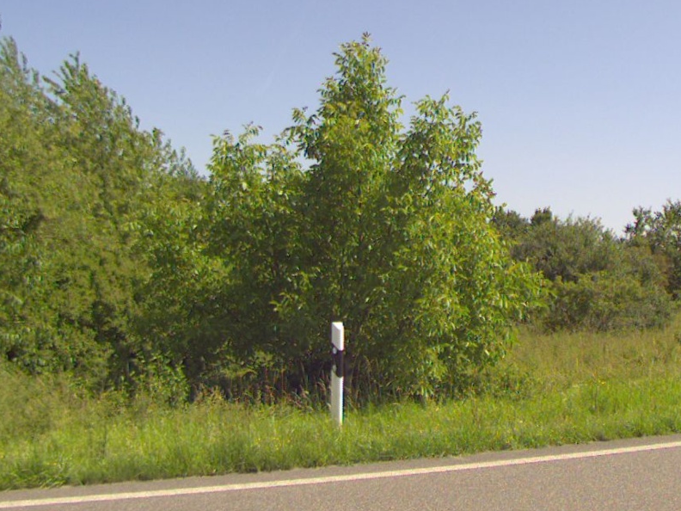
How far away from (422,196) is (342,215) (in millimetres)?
1641

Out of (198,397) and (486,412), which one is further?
(198,397)

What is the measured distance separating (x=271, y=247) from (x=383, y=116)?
8.18ft

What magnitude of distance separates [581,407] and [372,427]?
234 centimetres

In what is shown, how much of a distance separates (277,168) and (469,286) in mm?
4132

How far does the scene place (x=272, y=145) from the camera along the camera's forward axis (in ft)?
45.4

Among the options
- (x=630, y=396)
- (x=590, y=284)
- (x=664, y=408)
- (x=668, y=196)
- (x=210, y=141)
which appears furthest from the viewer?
(x=668, y=196)

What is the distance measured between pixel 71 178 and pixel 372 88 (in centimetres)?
1650

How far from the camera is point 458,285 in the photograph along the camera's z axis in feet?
37.5

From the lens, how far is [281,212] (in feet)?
38.4

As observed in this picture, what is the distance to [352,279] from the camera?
11.8 m

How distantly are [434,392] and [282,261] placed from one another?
3312 mm

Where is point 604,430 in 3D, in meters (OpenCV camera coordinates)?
(2.69, 1.71, 8.44)

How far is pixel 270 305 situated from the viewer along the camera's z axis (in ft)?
42.0

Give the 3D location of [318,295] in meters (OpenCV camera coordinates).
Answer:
(-0.30, 0.55, 12.19)

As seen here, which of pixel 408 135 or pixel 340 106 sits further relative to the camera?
pixel 340 106

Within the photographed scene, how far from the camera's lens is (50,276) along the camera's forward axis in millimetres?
17962

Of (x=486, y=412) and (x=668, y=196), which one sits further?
(x=668, y=196)

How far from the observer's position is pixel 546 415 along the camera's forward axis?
28.6 feet

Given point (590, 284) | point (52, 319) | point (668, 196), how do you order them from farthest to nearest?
1. point (668, 196)
2. point (590, 284)
3. point (52, 319)

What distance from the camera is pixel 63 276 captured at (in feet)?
60.2

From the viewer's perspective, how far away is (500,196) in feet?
36.4

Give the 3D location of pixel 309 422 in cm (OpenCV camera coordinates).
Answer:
(-29, 159, 837)
